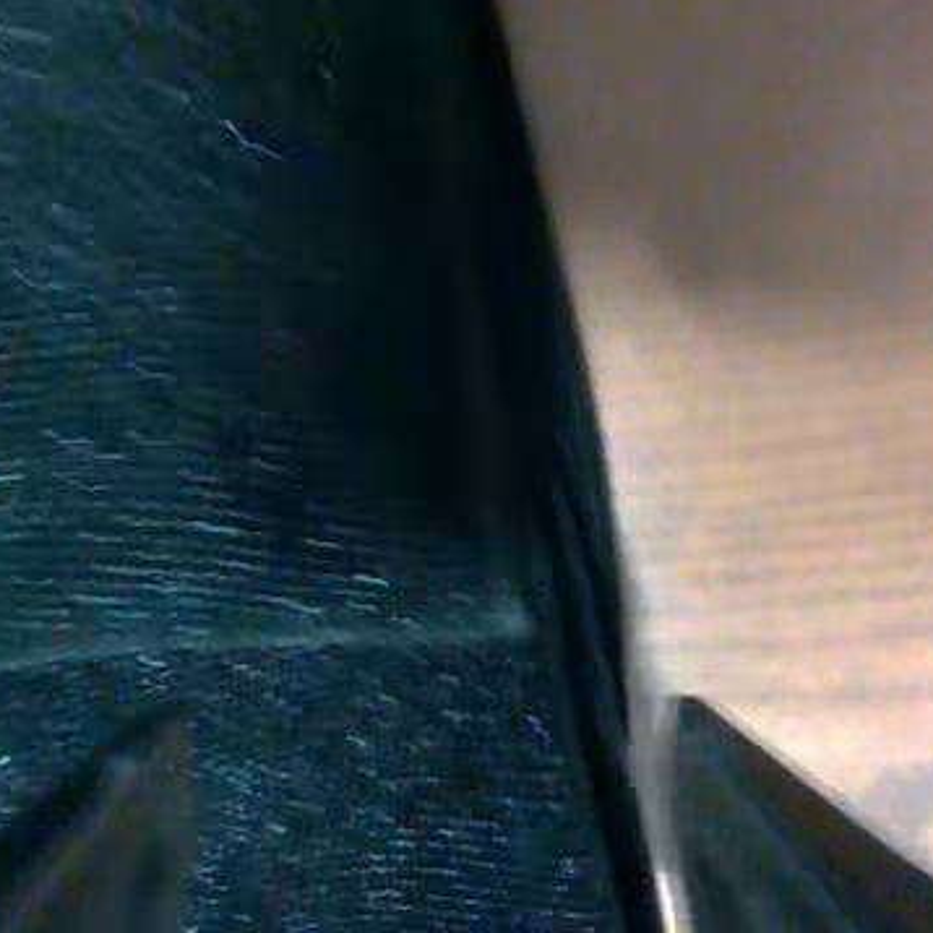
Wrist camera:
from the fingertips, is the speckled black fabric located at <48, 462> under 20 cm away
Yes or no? yes
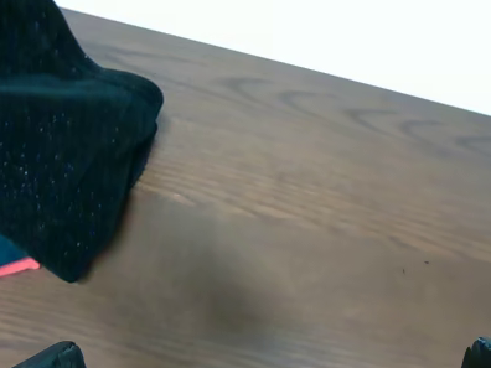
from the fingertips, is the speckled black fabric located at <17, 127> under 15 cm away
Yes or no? no
